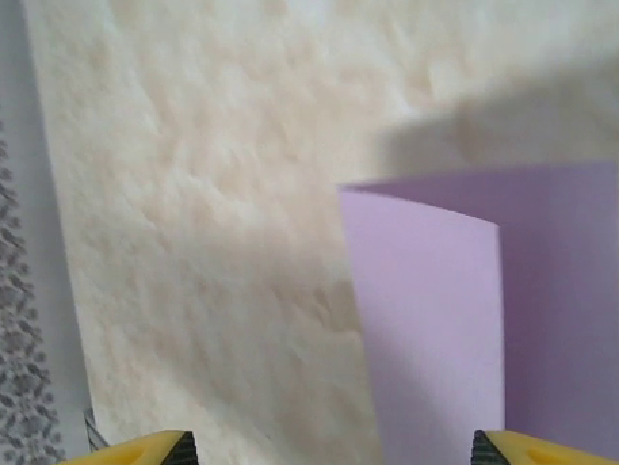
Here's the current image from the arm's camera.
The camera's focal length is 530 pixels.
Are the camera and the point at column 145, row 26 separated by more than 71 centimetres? No
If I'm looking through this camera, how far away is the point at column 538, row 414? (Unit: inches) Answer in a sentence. In this image, the depth of the point at column 538, row 414 is roughly 6.9 inches.
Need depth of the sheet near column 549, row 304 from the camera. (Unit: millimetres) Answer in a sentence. The sheet near column 549, row 304 appears at a camera distance of 167 millimetres.
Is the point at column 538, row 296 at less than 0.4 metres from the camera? Yes
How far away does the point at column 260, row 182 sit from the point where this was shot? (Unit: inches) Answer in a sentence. Relative to the camera, the point at column 260, row 182 sits at a depth of 11.4 inches.
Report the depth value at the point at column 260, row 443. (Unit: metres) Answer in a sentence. The point at column 260, row 443 appears at a camera distance of 0.340 metres.
